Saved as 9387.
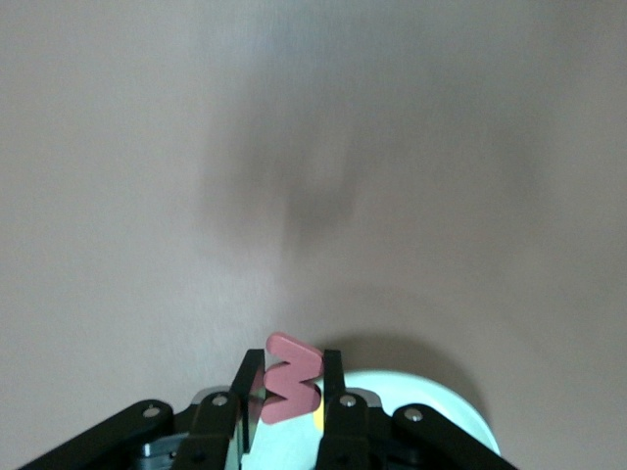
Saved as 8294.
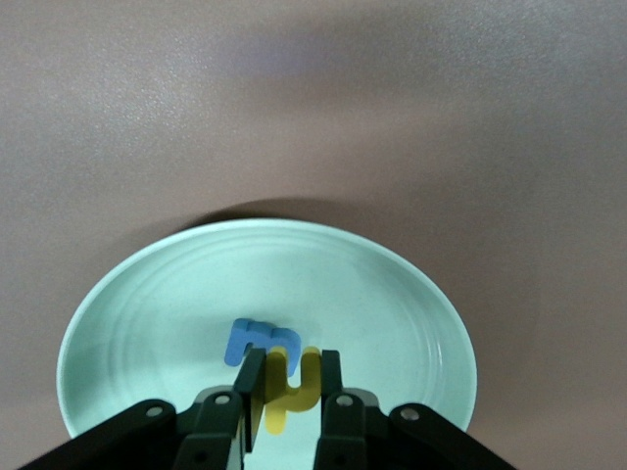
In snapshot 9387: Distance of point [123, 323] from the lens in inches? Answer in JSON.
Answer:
{"value_in": 9.6}
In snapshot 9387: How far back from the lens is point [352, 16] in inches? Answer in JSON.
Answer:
{"value_in": 8.8}
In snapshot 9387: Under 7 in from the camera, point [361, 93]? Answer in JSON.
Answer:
{"value": false}
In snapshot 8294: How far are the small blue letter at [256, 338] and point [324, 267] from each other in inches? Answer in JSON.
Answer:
{"value_in": 1.9}
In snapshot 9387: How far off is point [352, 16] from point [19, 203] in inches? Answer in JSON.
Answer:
{"value_in": 9.0}
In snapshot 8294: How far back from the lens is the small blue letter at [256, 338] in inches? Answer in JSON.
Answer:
{"value_in": 7.3}
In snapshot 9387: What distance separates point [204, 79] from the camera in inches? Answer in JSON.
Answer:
{"value_in": 8.7}
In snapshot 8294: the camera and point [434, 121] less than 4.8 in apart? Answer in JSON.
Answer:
{"value": false}
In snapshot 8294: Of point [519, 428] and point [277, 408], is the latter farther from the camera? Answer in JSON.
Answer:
{"value": false}
